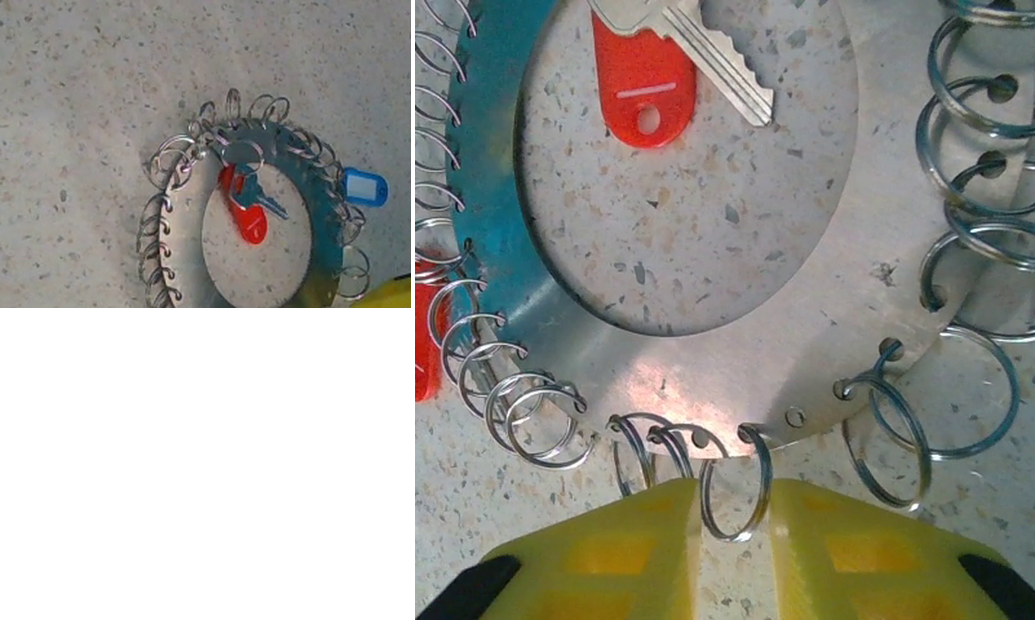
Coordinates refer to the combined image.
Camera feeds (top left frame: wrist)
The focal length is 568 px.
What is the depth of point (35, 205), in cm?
25.7
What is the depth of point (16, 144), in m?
0.255
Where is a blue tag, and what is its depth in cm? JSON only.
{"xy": [365, 186], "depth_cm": 37.9}
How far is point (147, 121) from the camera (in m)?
0.297
